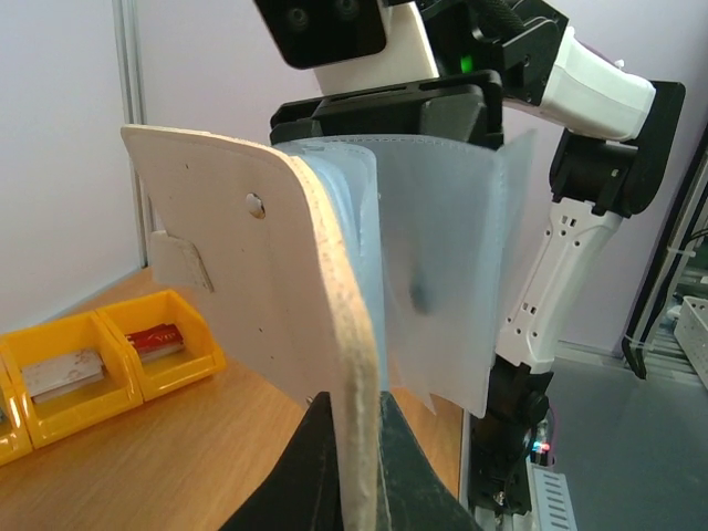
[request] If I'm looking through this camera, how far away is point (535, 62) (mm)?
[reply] around 264 millimetres
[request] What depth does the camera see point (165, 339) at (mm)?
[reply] around 692 millimetres
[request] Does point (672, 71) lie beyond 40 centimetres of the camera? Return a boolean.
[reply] true
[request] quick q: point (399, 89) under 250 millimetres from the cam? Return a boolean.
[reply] true
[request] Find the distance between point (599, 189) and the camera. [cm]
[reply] around 41.9 centimetres
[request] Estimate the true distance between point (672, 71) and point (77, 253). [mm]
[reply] around 1037 millimetres
